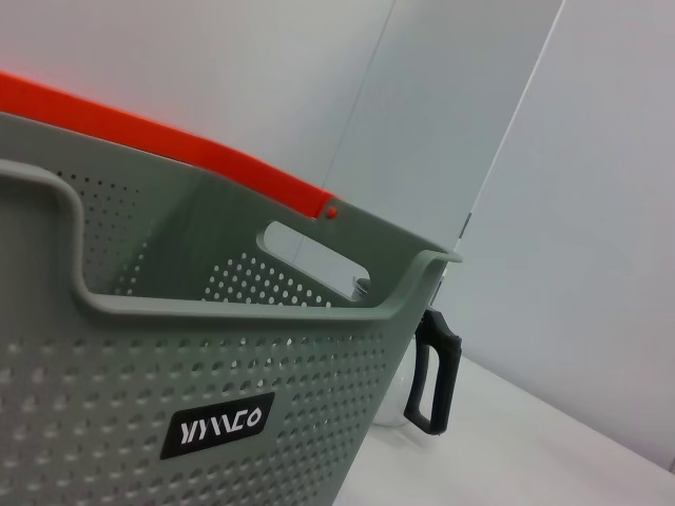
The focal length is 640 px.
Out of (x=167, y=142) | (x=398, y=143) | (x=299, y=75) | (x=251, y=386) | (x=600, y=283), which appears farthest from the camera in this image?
(x=600, y=283)

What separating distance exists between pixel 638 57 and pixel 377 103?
1.418ft

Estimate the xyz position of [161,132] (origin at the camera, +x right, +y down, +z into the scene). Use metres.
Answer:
(-0.128, -0.095, 0.487)

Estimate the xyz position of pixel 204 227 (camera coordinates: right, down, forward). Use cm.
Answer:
(-10.3, -2.5, 52.4)

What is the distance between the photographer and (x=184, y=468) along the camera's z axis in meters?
0.265

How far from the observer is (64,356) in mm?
205

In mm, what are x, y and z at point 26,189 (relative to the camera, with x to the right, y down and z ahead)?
(-80, -18, 170)

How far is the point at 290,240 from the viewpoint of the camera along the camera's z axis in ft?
2.274

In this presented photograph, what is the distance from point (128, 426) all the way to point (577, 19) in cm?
91.4

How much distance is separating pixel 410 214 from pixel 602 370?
1.134 feet

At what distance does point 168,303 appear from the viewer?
0.731 feet

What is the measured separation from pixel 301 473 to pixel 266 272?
0.191 m

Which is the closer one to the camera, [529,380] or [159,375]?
[159,375]

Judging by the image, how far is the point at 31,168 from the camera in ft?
0.558

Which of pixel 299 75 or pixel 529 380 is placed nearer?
pixel 299 75

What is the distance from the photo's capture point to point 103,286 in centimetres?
50.0

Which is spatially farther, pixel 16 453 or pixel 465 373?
pixel 465 373

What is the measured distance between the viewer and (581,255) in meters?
0.917

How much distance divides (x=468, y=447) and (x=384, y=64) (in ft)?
1.326

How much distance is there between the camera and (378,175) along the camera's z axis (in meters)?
0.761

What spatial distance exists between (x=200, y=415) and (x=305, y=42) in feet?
1.348

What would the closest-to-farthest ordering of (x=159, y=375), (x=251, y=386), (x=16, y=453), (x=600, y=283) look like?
1. (x=16, y=453)
2. (x=159, y=375)
3. (x=251, y=386)
4. (x=600, y=283)

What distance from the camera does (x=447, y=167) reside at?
883 mm
